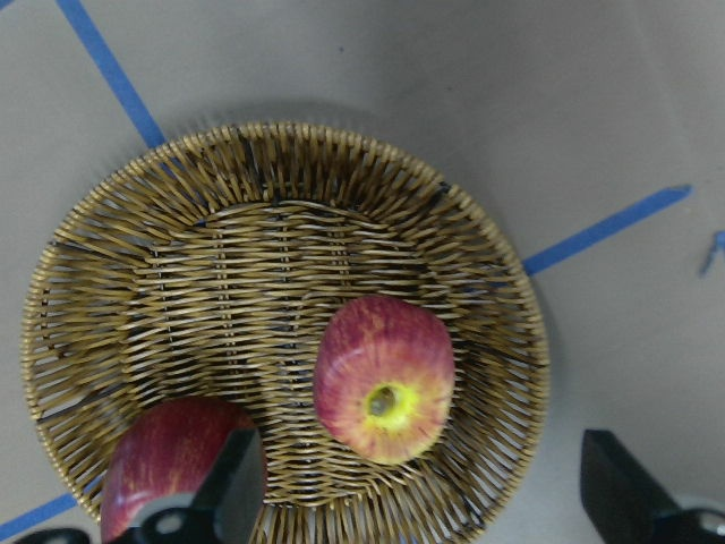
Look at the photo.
Is the apple at <383, 380> more than 30mm in width? (Y/N) Y
Let me know the depth of the apple at <383, 380>. about 236mm
